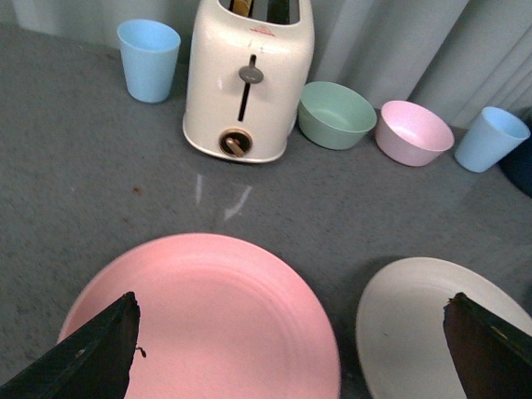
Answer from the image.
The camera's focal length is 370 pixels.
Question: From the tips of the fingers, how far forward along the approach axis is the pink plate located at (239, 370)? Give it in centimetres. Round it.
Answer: 14

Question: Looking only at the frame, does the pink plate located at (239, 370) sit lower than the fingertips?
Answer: yes

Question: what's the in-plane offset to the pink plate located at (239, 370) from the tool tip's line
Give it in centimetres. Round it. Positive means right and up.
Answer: -2, -20

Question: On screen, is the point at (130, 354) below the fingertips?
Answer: yes

